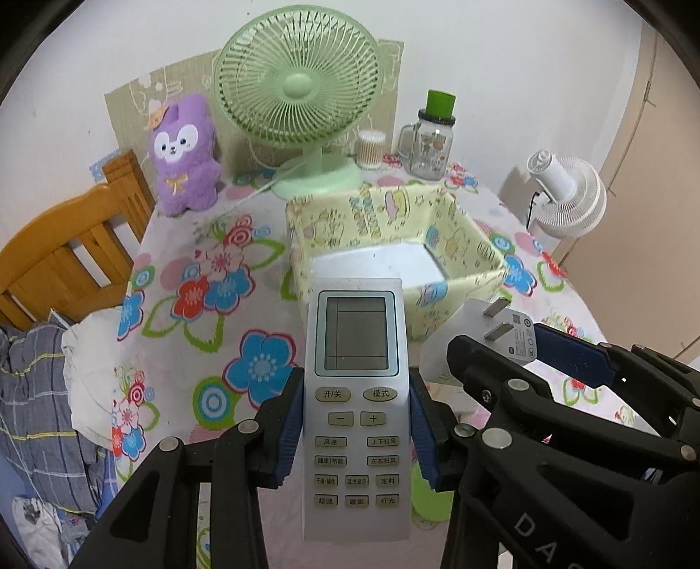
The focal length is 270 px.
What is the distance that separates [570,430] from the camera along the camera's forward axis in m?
0.04

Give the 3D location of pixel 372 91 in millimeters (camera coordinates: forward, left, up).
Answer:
(299, -28, 260)

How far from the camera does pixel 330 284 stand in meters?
0.13

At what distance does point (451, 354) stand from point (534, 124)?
2.992 ft

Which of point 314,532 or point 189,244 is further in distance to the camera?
point 189,244

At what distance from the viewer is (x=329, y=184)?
0.46m

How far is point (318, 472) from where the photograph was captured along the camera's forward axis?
0.09 meters

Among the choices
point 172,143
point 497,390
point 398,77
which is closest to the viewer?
point 497,390

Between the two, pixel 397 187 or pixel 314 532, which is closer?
pixel 314 532

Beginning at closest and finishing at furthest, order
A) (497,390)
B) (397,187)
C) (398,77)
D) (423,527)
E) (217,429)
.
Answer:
(497,390)
(423,527)
(217,429)
(397,187)
(398,77)

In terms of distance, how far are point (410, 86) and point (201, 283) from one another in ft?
1.86

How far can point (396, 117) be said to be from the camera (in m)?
0.53

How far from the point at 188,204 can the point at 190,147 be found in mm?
109

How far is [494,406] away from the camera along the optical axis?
0.245 ft

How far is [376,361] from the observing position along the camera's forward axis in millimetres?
110

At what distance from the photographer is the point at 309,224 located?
12.37 inches

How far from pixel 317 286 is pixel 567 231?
829mm

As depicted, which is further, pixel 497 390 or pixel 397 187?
pixel 397 187

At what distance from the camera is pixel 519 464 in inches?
1.58

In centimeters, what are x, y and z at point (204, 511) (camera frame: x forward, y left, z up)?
(16.3, 14.2, -21.2)

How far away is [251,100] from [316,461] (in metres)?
0.37

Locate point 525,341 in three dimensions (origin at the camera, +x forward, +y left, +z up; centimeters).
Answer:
(11.5, -8.9, -2.7)

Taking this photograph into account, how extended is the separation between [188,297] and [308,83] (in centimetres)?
31.1
